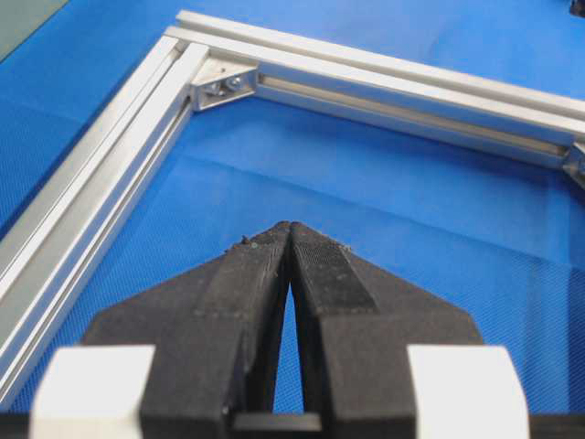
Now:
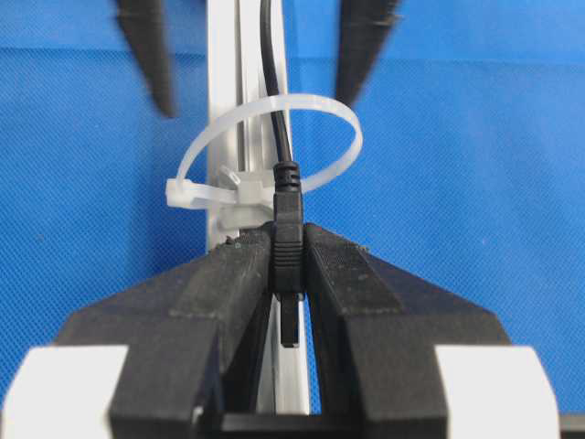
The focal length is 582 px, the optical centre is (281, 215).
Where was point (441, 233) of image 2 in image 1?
out of view
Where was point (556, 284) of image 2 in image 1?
out of view
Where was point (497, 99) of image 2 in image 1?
out of view
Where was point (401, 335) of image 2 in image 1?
on the gripper
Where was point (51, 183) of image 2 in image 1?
hidden
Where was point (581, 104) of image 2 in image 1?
out of view
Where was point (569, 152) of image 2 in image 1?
out of view
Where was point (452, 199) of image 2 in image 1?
out of view
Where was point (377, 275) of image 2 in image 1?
on the gripper
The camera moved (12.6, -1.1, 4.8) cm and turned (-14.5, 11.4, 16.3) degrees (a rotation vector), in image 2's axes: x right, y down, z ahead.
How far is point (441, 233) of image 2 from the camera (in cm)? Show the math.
Same point in image 1: out of view, so can't triangulate
Estimated depth ≈ 22.1 cm
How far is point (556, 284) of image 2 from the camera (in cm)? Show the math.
Same point in image 1: out of view, so can't triangulate
Estimated depth ≈ 21.5 cm
